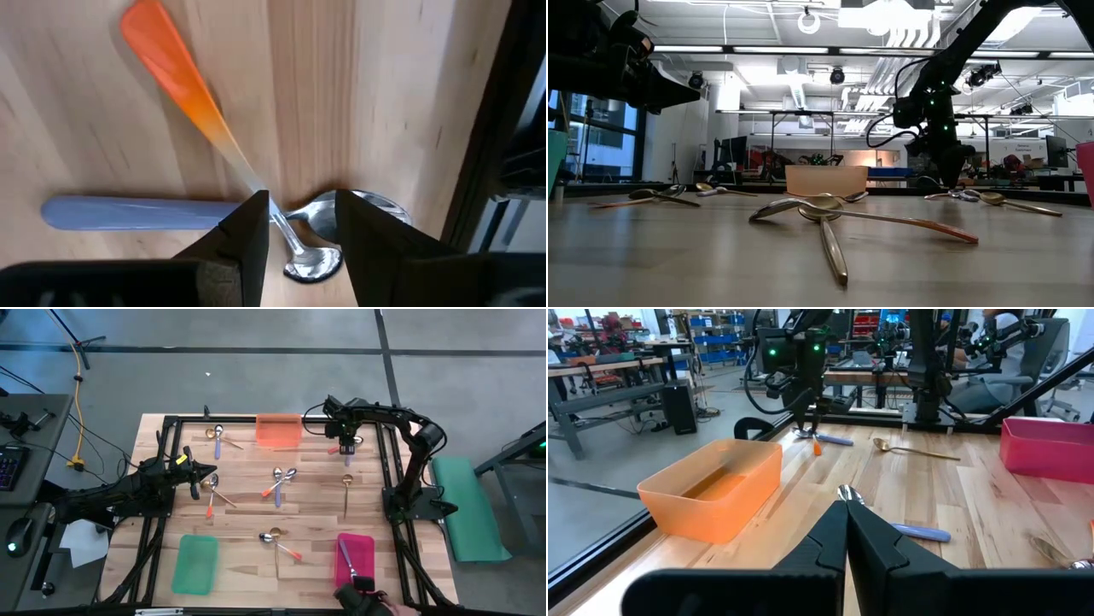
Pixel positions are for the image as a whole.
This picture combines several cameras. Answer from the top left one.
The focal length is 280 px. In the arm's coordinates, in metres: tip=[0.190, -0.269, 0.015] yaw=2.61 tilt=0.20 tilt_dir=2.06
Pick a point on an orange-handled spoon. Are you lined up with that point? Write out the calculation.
Orange-handled spoon: at (184, 85)
Going straight down, the gripper lands at: (289, 163)
Offset right in the image ≈ -0.043 m
Offset up in the image ≈ 0.042 m
Image right, in the arm's axes = (cos(yaw), sin(yaw)) = (cos(2.61), sin(2.61)) = (-0.862, 0.507)
Image up, in the arm's axes = (-sin(yaw), cos(yaw)) = (-0.507, -0.862)
Move = offset right × image right + offset up × image up = -0.043 × (-0.862, 0.507) + 0.042 × (-0.507, -0.862) = (0.016, -0.058) m
New position = tip + move = (0.190, -0.269) + (0.016, -0.058) = (0.206, -0.327) m
Length of the move = √(0.016² + (-0.058)²) = 0.060 m
Lined up (within 0.02 m)? 0.060 ≥ 0.02, so no
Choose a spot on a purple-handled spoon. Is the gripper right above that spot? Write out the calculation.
Purple-handled spoon: at (129, 211)
Going straight down, the gripper lands at: (289, 163)
Offset right in the image ≈ -0.075 m
Offset up in the image ≈ -0.014 m
Image right, in the arm's axes = (cos(yaw), sin(yaw)) = (cos(2.61), sin(2.61)) = (-0.862, 0.507)
Image up, in the arm's axes = (-sin(yaw), cos(yaw)) = (-0.507, -0.862)
Move = offset right × image right + offset up × image up = -0.075 × (-0.862, 0.507) + (-0.014) × (-0.507, -0.862) = (0.072, -0.026) m
New position = tip + move = (0.190, -0.269) + (0.072, -0.026) = (0.262, -0.295) m
Length of the move = √(0.072² + (-0.026)²) = 0.077 m
Lined up (within 0.02 m)? 0.077 ≥ 0.02, so no
